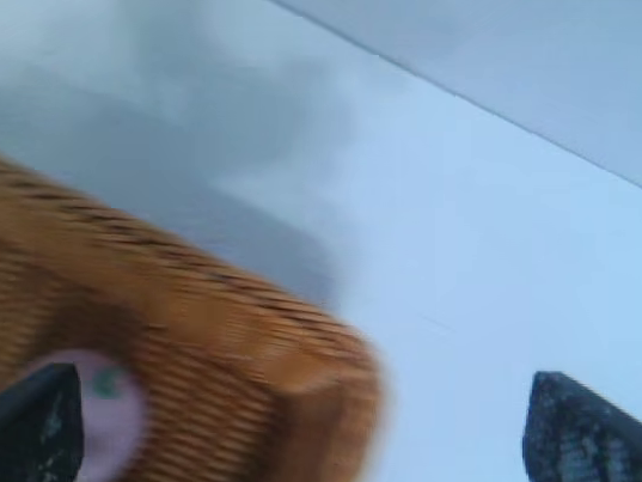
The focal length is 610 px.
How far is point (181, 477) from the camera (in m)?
0.310
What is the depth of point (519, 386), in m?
0.317
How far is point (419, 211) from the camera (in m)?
0.333
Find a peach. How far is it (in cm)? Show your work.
Location: (110, 421)
Edge pixels: (72, 350), (118, 477)
Apparent span = √((118 − 72)² + (477 − 350)²) = 135 px
Actual span ≈ 6.8 cm
Depth = focal length × actual span ÷ apparent span = 610 × 6.8 ÷ 135 = 30.7 cm
